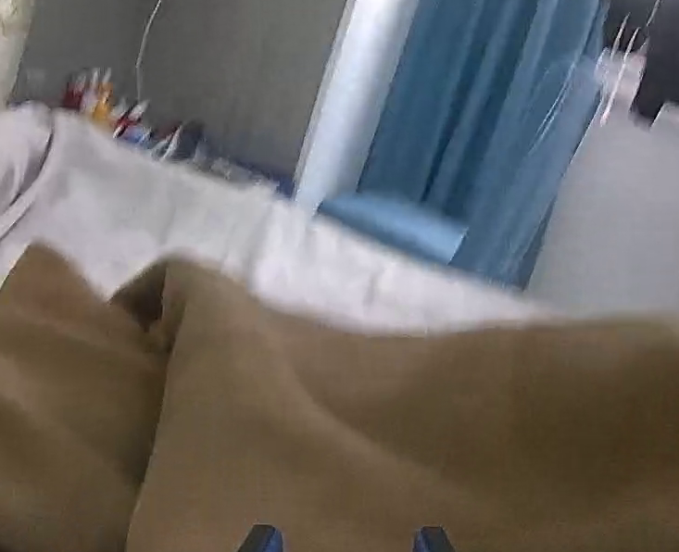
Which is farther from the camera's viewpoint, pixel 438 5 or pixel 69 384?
pixel 438 5

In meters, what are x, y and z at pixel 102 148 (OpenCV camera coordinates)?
(-0.286, -0.162, 0.812)

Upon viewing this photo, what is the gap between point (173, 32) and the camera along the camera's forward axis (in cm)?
149.8

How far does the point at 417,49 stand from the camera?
7.269ft

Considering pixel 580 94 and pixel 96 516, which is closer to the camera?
pixel 96 516

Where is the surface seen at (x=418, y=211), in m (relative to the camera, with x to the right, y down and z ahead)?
(0.234, -0.196, 2.090)

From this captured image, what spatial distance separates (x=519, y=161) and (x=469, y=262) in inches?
10.03

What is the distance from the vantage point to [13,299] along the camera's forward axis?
1.174 ft

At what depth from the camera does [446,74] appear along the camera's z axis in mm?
2221

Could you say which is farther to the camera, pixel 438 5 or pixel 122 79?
pixel 438 5

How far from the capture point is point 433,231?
1.896 m

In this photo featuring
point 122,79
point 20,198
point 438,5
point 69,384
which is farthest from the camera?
point 438,5

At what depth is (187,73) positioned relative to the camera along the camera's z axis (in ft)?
4.970

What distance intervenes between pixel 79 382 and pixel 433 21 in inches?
83.47

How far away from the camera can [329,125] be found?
1612 millimetres

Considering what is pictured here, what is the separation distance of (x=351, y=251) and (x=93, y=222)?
0.960 ft

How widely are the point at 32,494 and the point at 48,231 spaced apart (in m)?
0.454

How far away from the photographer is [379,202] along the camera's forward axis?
2.037m

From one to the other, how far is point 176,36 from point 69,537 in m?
1.442

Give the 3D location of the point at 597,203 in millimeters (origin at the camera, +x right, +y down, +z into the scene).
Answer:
(875, -269, 2283)

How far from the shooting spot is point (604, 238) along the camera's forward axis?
2.309 m

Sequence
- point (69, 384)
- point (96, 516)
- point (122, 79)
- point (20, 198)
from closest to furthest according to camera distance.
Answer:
point (96, 516)
point (69, 384)
point (20, 198)
point (122, 79)

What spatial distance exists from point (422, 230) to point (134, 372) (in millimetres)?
1568
